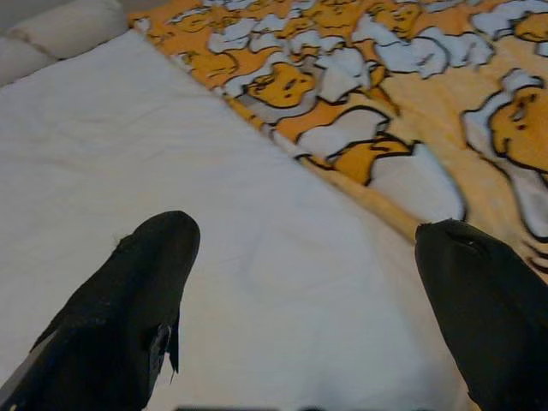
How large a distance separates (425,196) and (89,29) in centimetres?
99.8

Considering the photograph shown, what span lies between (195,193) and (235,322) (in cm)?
18.7

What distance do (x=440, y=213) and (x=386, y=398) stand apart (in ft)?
0.503

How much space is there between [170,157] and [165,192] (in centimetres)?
7.4

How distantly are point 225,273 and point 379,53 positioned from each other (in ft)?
1.442

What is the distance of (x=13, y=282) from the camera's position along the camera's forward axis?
0.393 meters

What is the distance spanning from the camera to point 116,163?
52.1 cm

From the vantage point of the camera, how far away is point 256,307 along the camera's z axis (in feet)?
1.045

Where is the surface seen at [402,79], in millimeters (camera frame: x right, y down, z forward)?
(180, -188, 497)

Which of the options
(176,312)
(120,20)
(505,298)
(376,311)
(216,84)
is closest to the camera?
(505,298)

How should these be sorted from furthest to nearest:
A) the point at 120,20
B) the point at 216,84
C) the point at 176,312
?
the point at 120,20 > the point at 216,84 > the point at 176,312

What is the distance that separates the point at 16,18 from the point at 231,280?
105.4 centimetres

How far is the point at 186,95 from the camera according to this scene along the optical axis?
2.053 feet

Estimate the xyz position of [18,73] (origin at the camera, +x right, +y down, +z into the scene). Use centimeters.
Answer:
(-65.9, -34.8, 87.3)

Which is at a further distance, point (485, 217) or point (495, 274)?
point (485, 217)

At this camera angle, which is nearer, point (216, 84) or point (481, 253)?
point (481, 253)

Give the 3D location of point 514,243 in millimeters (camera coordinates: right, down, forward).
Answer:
(210, 30, 306)

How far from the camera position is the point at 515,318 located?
0.204 feet

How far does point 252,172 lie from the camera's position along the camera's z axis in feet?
1.457

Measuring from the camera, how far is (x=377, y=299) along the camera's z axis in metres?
0.306

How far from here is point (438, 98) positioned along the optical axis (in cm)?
44.9

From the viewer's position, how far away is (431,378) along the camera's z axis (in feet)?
0.903

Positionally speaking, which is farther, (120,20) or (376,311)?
(120,20)
